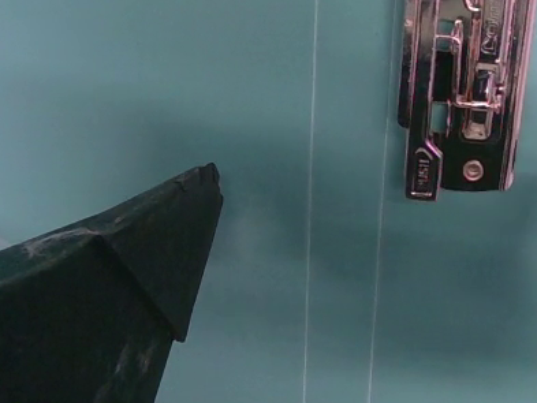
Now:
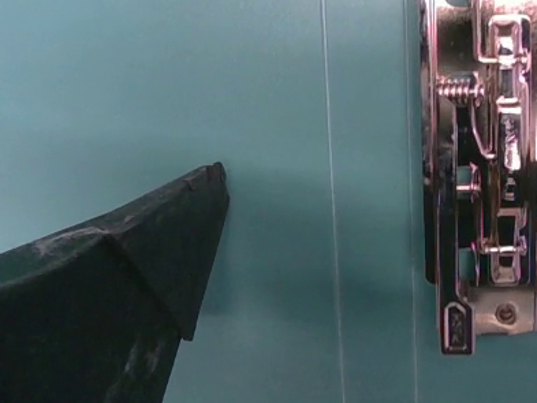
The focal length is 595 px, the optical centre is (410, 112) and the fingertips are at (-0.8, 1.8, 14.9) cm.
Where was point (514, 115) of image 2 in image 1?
out of view
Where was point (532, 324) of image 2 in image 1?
[496, 183]
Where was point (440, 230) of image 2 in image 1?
[416, 69]
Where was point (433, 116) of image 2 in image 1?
out of view
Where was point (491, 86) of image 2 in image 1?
out of view
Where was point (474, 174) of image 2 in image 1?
[456, 26]
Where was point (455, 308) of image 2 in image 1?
[423, 153]
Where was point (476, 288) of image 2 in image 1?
[446, 140]
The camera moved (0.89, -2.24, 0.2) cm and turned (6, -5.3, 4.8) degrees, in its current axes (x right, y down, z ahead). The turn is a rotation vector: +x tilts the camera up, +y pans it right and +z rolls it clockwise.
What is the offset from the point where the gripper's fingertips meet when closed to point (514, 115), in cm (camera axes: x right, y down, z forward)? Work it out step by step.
Same point in image 1: out of view, so can't triangulate
Estimated depth: about 13.9 cm
Right of the camera = (x - centre x) * depth / focal length = (514 - 410) * 13.9 / 595 = 2.4 cm
Down from the camera = (y - centre y) * depth / focal length = (115 - 112) * 13.9 / 595 = 0.1 cm
Offset = (right, down, depth) - fingertips = (2.4, 0.1, 13.9) - (-0.8, 1.8, 14.9) = (3.2, -1.7, -1.0) cm
Between the fingers? no
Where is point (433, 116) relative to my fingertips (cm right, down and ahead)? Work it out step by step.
Same point in image 1: out of view, so can't triangulate
Estimated depth: about 14.1 cm
Right of the camera = (x - centre x) * depth / focal length = (433 - 410) * 14.1 / 595 = 0.5 cm
Down from the camera = (y - centre y) * depth / focal length = (116 - 112) * 14.1 / 595 = 0.1 cm
Offset = (right, down, depth) - fingertips = (0.5, 0.1, 14.1) - (-0.8, 1.8, 14.9) = (1.3, -1.7, -0.8) cm
Between the fingers? maybe
